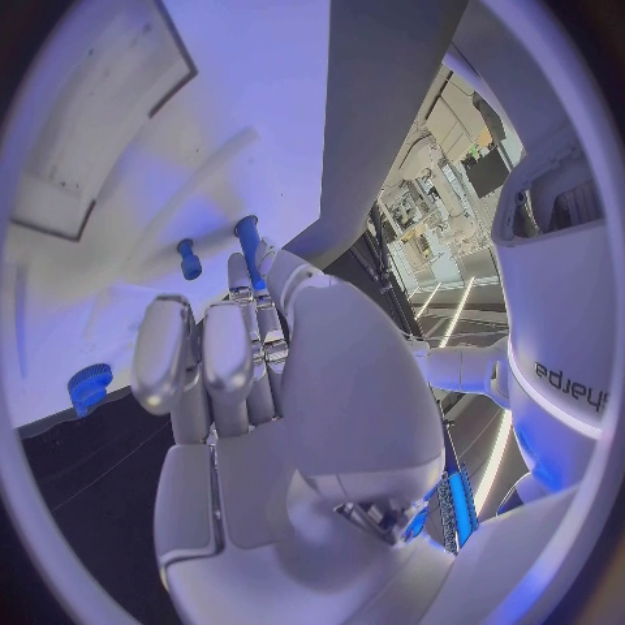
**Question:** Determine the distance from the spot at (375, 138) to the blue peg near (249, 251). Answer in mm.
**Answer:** About 169 mm, straight-line.

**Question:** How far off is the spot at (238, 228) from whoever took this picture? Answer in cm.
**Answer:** Depth: 13.1 cm.

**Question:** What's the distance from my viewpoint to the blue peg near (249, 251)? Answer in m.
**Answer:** Approximately 0.131 m.

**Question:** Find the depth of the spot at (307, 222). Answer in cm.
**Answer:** Somewhere near 23.1 cm.

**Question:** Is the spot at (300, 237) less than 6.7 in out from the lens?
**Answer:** no

